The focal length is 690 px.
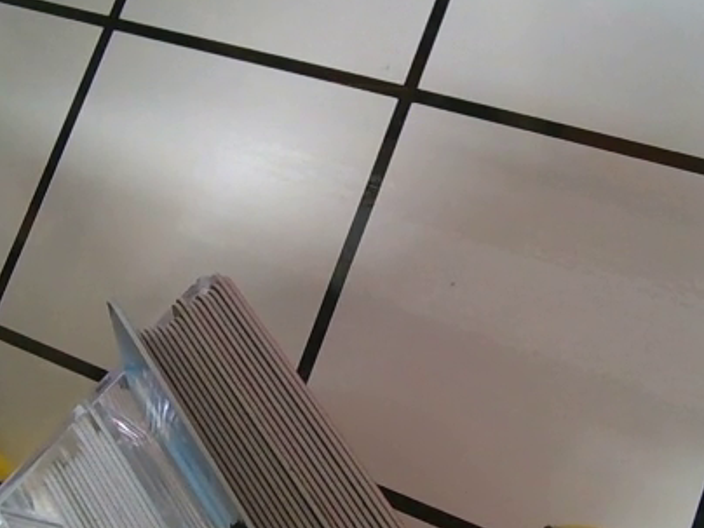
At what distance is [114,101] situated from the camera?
0.700 ft

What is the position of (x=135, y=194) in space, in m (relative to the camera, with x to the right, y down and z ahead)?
(-0.063, -0.020, 0.203)

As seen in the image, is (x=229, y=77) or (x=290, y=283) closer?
(x=290, y=283)

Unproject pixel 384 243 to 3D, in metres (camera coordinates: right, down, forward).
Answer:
(0.008, -0.005, 0.179)

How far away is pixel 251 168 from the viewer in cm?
19.5

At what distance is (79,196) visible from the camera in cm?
20.9

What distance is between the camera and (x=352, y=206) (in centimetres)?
18.4

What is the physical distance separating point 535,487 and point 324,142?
0.10 metres

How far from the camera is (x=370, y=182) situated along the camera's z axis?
0.18 metres

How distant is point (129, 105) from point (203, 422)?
5.70 inches

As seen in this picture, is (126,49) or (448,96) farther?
(126,49)

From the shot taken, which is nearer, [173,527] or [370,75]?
[173,527]

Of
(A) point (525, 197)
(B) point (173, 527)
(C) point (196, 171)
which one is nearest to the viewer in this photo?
(B) point (173, 527)

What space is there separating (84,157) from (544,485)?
16.0cm

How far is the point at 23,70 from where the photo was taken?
0.23 metres

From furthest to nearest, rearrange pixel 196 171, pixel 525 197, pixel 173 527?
pixel 196 171 → pixel 525 197 → pixel 173 527

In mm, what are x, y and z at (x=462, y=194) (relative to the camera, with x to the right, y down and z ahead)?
(28, -18, 176)

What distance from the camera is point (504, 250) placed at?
170mm

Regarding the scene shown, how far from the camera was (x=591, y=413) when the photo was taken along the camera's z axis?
155 mm

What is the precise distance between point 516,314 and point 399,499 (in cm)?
5.3

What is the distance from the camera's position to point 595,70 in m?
0.17

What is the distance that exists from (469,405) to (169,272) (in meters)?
0.09

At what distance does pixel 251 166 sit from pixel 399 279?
0.05 metres
